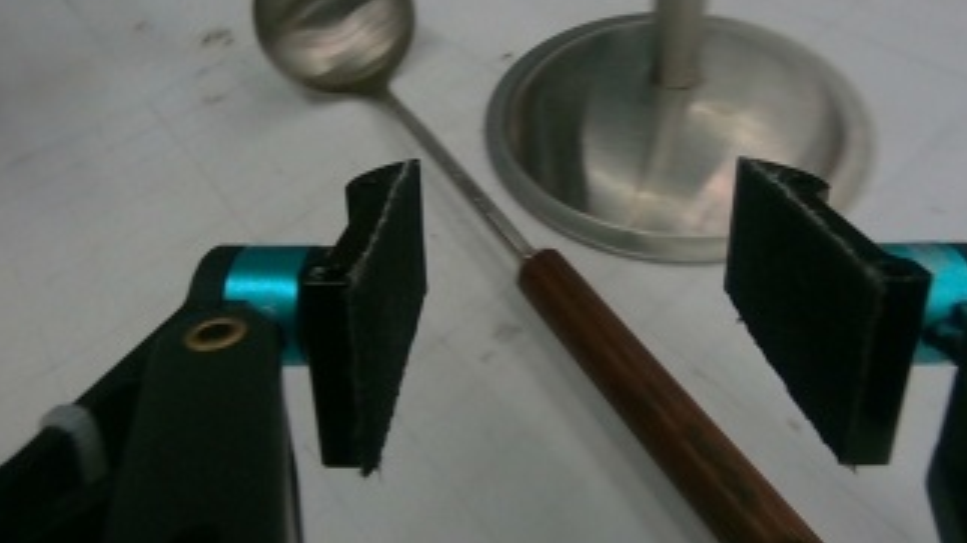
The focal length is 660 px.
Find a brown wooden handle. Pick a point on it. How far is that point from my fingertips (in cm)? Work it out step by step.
Where the fingertips would meet: at (561, 223), depth ≈ 11.2 cm
Brown wooden handle: at (746, 514), depth ≈ 14.3 cm
Ahead = object depth - fingertip depth = 14.3 - 11.2 = 3.1 cm
Right of the fingertips ≈ 4.3 cm
Down from the fingertips ≈ 6.6 cm
Straight-line distance = √(ahead² + right² + down²) = √(3.1² + 4.3² + 6.6²) = 8.5 cm
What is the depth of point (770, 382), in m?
0.181
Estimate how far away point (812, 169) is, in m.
0.227
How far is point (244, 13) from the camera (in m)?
0.355
